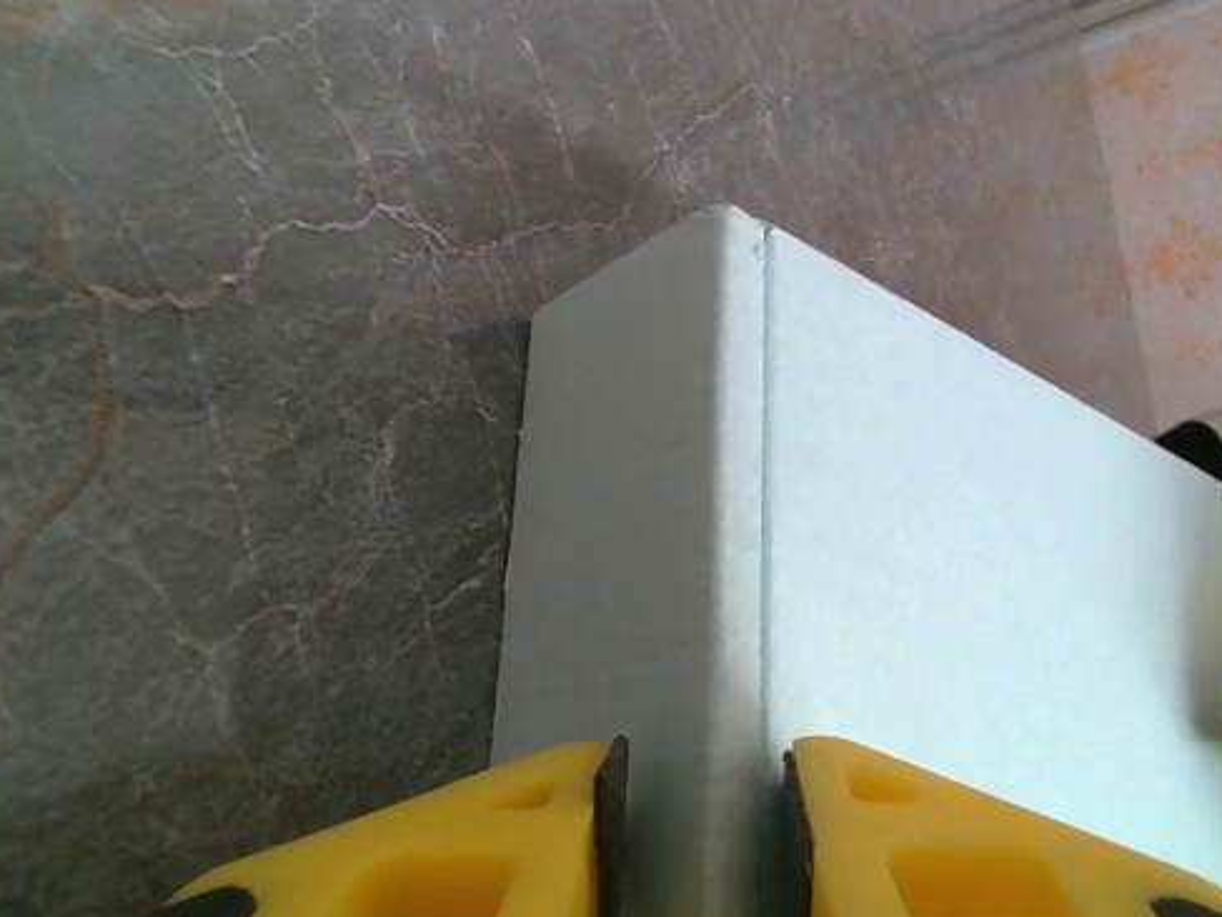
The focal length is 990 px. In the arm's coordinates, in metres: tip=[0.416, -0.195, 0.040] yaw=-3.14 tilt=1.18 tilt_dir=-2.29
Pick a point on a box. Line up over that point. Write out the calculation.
Box: pixel (967, 572)
Going straight down, the gripper lands at: (693, 788)
Error right in the image ≈ 0.041 m
Error up in the image ≈ 0.024 m
Image right, in the arm's axes = (cos(yaw), sin(yaw)) = (cos(-3.14), sin(-3.14)) = (-1.000, -0.002)
Image up, in the arm's axes = (-sin(yaw), cos(yaw)) = (0.002, -1.000)
Move = error right × image right + error up × image up = 0.041 × (-1.000, -0.002) + 0.024 × (0.002, -1.000) = (-0.041, -0.024) m
New position = tip + move = (0.416, -0.195) + (-0.041, -0.024) = (0.375, -0.219) m
Length of the move = √((-0.041)² + (-0.024)²) = 0.048 m
Lined up before the move (within 0.02 m)? 0.048 ≥ 0.02, so no
